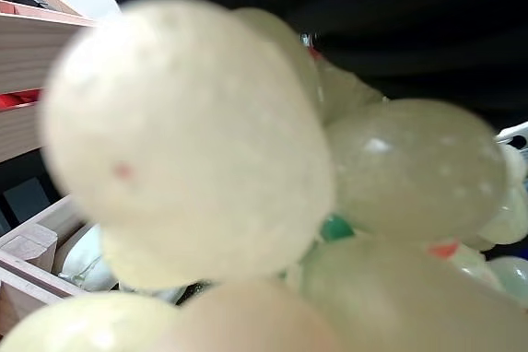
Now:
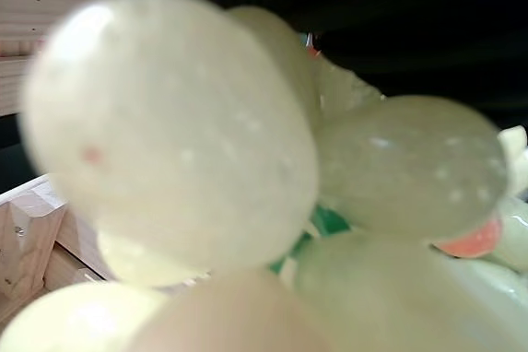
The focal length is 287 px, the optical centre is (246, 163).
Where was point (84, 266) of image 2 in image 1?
out of view
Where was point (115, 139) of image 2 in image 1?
moved
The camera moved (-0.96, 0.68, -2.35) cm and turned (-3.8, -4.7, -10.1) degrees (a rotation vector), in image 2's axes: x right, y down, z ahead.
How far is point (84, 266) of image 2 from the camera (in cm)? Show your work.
Match in image 1: out of view, so can't triangulate
Depth: about 29.1 cm
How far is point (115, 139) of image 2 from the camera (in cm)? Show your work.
Match in image 1: it moved, so can't triangulate
Depth: about 6.6 cm
